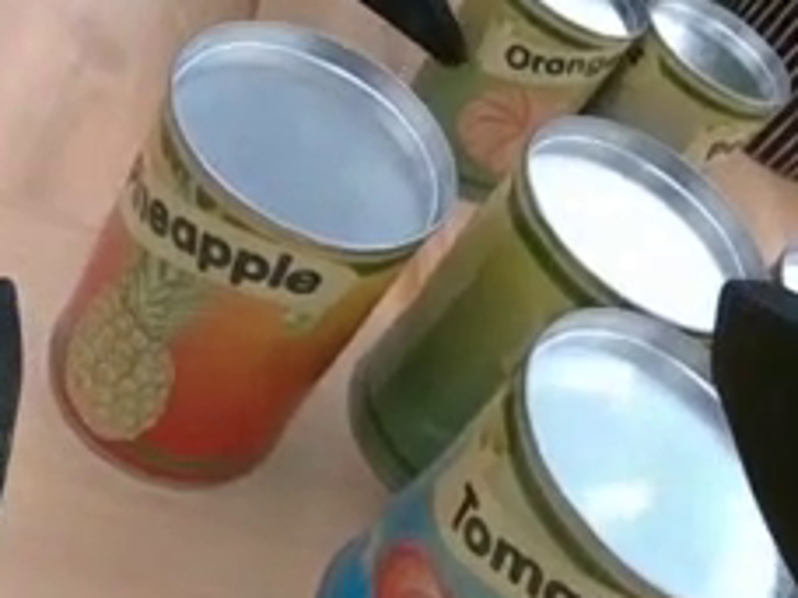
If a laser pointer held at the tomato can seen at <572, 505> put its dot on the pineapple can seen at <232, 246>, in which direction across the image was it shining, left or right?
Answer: Left
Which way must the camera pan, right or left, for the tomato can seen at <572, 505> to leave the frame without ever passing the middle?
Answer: Left
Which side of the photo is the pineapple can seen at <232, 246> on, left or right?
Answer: Left
